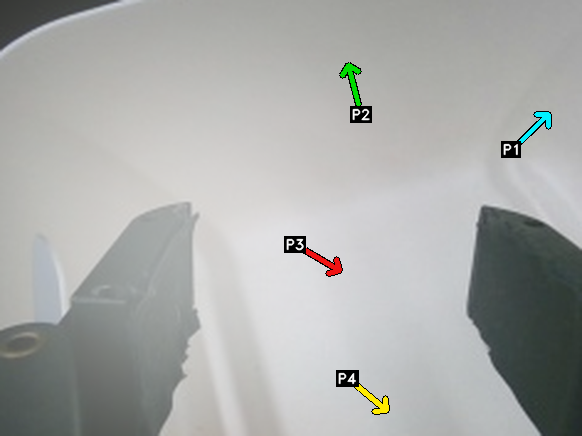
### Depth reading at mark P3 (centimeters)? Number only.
27.7

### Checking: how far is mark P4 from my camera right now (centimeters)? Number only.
24.3

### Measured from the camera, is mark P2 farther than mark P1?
No

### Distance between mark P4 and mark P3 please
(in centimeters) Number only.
7.1

